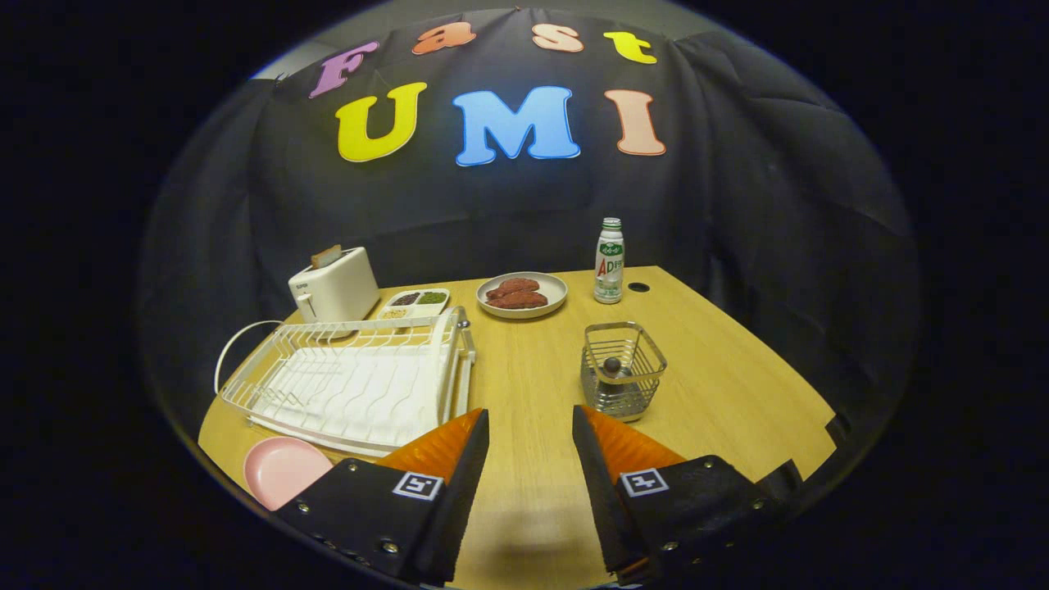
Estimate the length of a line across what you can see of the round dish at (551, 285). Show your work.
Actual size ≈ 20.9 cm
Edges: (477, 299), (567, 291)
Size in pixels = √((567 − 477)² + (299 − 291)²) = 90 px
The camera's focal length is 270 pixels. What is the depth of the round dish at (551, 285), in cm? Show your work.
Distance = focal length × actual size / size in pixels = 270 × 20.9 / 90 = 62.7 cm
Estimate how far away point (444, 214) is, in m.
0.703
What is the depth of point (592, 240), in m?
0.781
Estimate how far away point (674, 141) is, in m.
0.628
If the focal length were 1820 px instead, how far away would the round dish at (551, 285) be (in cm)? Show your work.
Distance = focal length × actual size / size in pixels = 1820 × 20.9 / 90 = 422.6 cm
